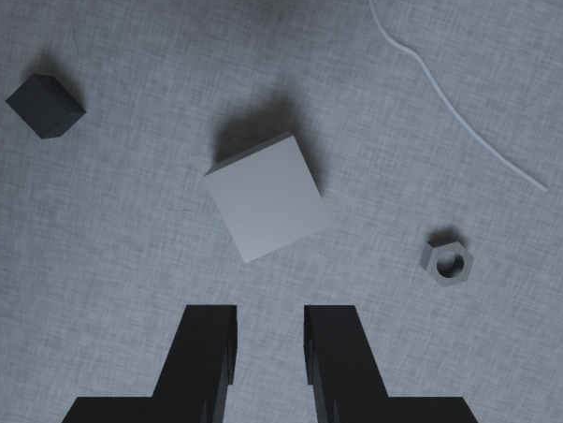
1. Estimate the distance between the camera and the block @ (46, 106).
25.4 centimeters
2. Estimate the distance between the camera and the cube @ (267, 196).
24.2 centimeters
3. Estimate the distance between the camera and the nut.
29.7 centimeters
4. Estimate the distance between the camera and the point at (19, 371).
31.0 centimeters
5. Estimate the distance between the camera and the point at (259, 42).
27.5 centimeters
6. Estimate the distance between the camera and the point at (281, 300).
30.5 centimeters
